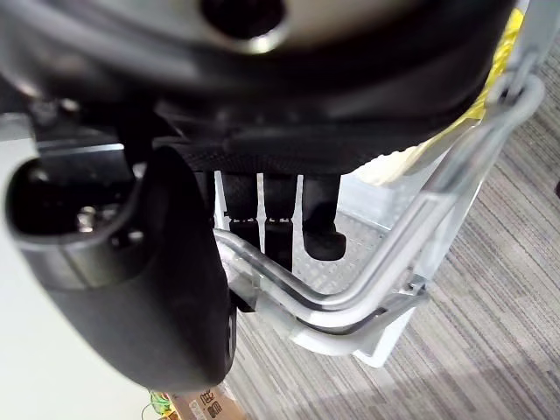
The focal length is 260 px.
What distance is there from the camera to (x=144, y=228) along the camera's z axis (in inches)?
1.74

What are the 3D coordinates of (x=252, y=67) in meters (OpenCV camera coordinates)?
(-0.005, -0.022, 0.040)

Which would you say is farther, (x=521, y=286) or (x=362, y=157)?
(x=521, y=286)

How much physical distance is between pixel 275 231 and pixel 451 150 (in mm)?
102

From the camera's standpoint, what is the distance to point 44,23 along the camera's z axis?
0.104 ft

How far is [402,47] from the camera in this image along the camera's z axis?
4.1 centimetres

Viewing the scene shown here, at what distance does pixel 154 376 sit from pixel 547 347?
0.963 m

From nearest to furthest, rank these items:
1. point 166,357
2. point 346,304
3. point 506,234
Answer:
point 166,357 < point 346,304 < point 506,234

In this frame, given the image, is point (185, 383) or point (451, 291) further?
point (451, 291)

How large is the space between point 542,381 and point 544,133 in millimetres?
646

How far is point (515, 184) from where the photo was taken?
0.606m

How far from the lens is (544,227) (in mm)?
593

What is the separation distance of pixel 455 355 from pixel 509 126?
96.7 centimetres

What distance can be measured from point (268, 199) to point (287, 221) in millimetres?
17

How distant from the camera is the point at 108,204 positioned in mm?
44

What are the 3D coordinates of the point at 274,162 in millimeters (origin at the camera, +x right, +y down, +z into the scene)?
(-3, -15, 75)

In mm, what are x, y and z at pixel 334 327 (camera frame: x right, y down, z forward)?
(20, 46, 107)

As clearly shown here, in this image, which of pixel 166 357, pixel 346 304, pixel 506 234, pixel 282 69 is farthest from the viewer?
pixel 506 234

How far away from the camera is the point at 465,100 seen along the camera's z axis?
0.056 meters

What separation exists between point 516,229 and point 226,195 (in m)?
0.773

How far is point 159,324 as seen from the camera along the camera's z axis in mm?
55

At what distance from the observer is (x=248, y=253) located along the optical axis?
4.63 inches
